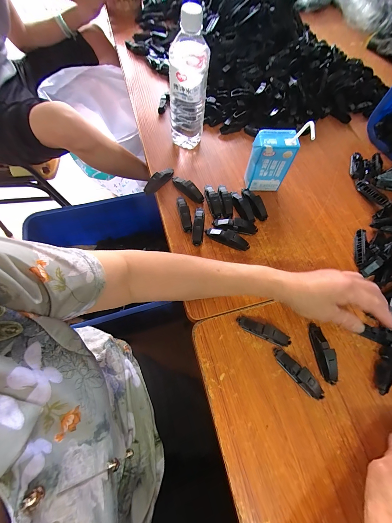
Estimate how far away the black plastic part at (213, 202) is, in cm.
44.0
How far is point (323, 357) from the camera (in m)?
0.33
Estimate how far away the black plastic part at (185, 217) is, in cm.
42.5
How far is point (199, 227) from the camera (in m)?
0.41
